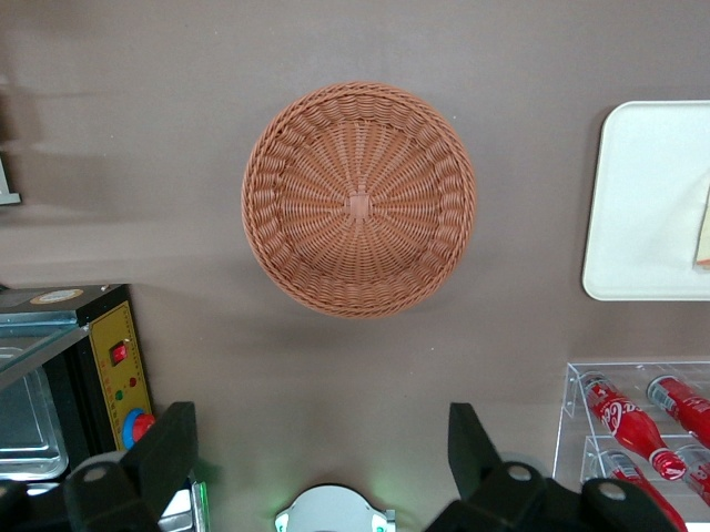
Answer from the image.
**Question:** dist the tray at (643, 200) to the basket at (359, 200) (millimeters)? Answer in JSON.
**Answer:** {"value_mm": 387}

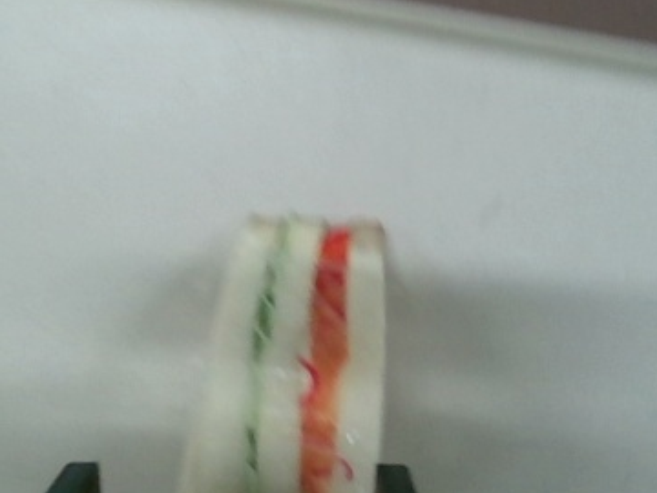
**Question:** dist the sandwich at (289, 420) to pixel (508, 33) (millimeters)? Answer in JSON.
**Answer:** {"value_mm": 147}

